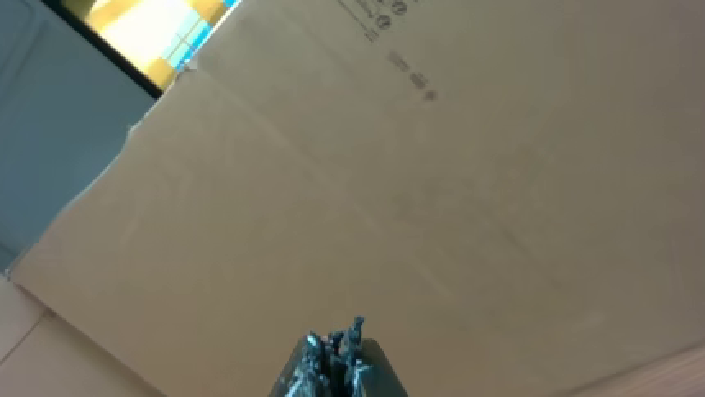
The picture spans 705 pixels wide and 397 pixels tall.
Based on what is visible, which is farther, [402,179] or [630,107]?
[402,179]

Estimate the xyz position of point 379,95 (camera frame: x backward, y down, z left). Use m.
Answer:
(-0.648, -0.126, -0.033)

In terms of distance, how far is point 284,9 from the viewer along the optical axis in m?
0.608

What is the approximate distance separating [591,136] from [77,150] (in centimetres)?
330.7

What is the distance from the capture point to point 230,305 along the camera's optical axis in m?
0.928

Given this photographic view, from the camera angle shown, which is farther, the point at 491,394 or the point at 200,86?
the point at 491,394

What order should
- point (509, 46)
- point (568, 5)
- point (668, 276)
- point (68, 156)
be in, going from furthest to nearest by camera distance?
point (68, 156) > point (668, 276) > point (509, 46) > point (568, 5)

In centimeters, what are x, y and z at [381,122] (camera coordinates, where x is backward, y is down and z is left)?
(-66.7, -9.7, -3.6)

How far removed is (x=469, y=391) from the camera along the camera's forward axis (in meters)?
0.897

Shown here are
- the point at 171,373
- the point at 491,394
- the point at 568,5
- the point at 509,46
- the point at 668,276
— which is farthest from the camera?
the point at 171,373

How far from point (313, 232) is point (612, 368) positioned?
1.588ft

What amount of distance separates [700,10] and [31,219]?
13.347ft

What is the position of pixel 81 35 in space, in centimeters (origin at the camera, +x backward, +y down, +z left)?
(-280.2, -88.2, 146.4)

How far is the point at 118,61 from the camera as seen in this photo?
288.9 cm

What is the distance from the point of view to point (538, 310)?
772 millimetres

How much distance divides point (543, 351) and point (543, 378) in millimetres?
58

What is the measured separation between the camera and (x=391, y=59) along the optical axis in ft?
2.030

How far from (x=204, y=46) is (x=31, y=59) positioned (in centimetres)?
285.3

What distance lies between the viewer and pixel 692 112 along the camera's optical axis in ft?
1.874

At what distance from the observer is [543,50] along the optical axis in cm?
57.2

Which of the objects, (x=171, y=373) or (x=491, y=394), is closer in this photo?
(x=491, y=394)

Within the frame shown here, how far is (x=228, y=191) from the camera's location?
0.785 meters

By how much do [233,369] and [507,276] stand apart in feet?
1.856
